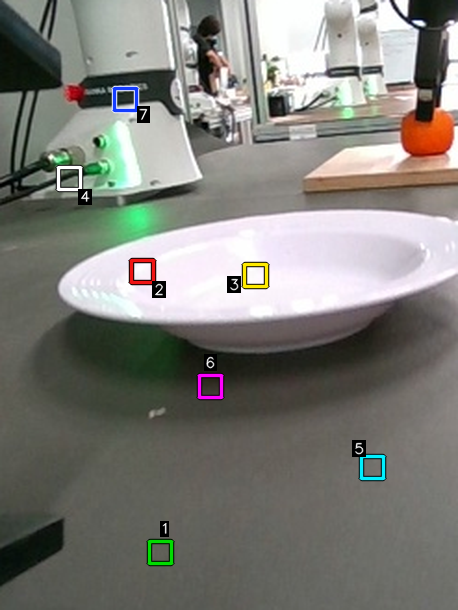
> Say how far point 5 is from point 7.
74.1 cm.
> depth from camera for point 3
41.7 cm.
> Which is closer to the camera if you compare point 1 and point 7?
Point 1.
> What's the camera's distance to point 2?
40.7 cm.
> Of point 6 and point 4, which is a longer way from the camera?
Point 4.
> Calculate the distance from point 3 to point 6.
12.6 cm.
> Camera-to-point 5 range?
22.6 cm.
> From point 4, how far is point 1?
75.9 cm.
